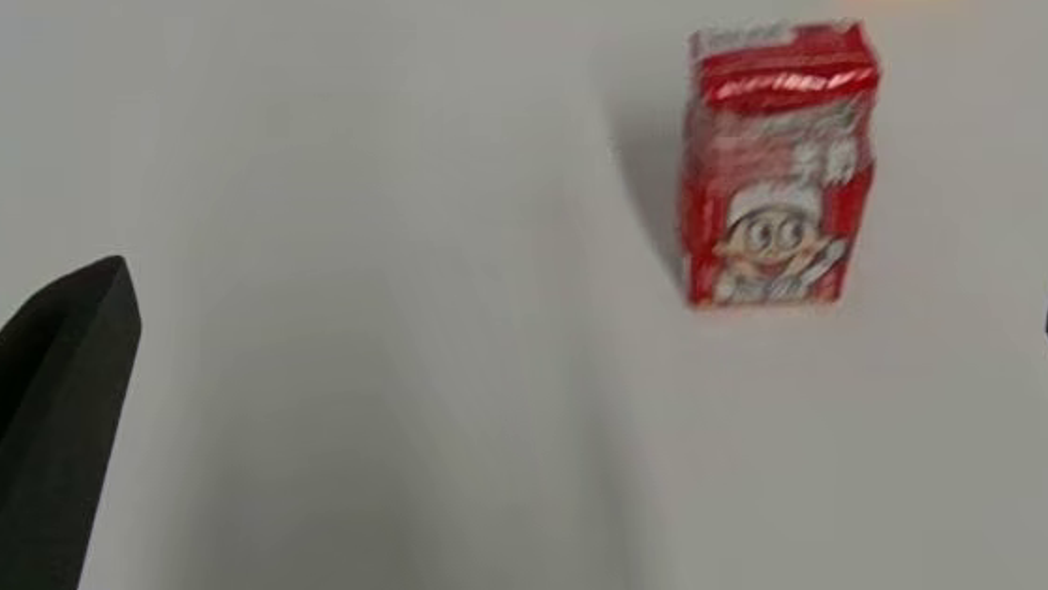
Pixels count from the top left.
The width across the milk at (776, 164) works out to 53 mm.
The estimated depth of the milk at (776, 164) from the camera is 336 mm.
